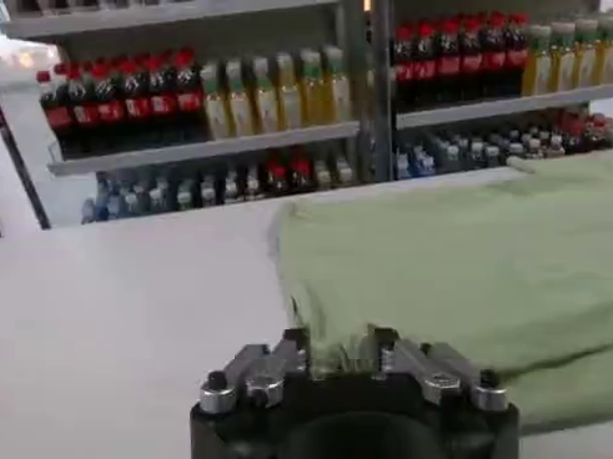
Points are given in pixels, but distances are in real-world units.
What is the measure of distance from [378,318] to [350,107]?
39.18 inches

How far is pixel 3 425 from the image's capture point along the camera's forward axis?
0.261m

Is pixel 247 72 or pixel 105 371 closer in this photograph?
pixel 105 371

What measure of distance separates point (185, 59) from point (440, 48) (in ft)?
2.414

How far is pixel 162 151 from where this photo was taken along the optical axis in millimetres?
1167

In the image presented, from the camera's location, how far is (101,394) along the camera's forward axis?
27.5 centimetres

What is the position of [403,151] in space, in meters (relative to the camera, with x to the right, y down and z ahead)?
(0.339, -0.271, 1.430)

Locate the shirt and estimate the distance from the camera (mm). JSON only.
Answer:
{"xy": [502, 263], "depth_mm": 361}

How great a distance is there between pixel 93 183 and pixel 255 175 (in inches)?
28.67

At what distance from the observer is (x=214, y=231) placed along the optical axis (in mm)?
487

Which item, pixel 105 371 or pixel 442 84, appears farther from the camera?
pixel 442 84

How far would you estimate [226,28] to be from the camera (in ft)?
4.418

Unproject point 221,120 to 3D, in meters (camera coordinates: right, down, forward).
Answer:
(-0.243, -0.313, 1.191)

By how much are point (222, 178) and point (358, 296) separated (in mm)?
1136

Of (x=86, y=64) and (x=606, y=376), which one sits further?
(x=86, y=64)

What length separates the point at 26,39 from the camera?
1.122 m

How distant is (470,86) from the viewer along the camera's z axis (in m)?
1.252

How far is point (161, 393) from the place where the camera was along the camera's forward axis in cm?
27.0
